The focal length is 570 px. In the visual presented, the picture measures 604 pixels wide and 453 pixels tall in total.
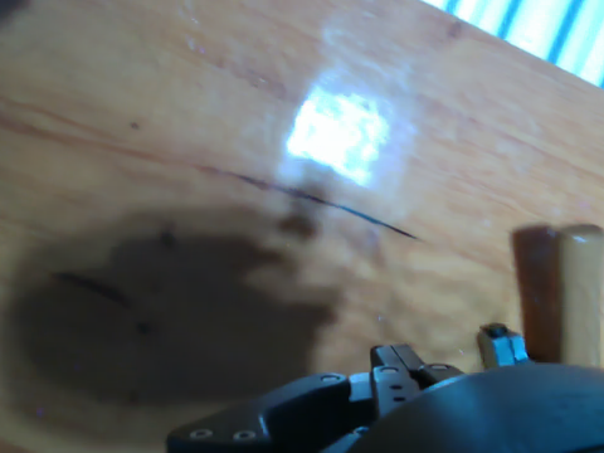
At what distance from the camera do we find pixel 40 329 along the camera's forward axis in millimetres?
440

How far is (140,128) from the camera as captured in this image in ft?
1.418

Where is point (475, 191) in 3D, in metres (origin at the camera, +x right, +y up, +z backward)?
(0.138, 0.028, -0.457)

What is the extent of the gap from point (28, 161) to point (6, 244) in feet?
0.215

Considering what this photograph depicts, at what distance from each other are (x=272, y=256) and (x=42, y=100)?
20.9cm

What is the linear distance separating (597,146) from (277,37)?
0.269m

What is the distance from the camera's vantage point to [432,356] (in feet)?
1.535

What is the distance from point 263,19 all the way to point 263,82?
4.6cm

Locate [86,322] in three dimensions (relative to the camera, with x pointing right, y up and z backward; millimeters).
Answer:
(-168, -75, -443)

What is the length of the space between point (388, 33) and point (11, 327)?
368 millimetres

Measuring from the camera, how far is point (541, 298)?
0.471 meters

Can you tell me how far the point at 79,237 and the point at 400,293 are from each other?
25.6 cm

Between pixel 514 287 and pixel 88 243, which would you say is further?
pixel 514 287

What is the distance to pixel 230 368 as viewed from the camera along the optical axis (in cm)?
45.5

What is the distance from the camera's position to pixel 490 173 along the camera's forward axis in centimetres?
45.6

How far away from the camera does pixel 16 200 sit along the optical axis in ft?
1.411

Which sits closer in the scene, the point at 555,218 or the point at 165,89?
the point at 165,89

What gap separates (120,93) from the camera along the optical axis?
42.8cm

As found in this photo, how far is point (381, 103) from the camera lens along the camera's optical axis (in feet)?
1.458

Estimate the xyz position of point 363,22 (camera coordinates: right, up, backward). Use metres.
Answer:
(0.047, 0.156, -0.437)

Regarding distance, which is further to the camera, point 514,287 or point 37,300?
point 514,287
